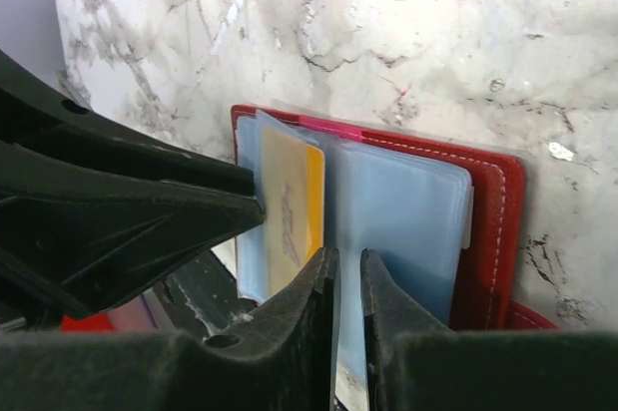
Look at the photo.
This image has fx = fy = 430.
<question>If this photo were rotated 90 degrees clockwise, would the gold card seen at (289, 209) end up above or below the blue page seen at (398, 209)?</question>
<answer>above</answer>
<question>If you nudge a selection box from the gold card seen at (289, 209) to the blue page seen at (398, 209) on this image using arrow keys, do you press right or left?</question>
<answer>right</answer>
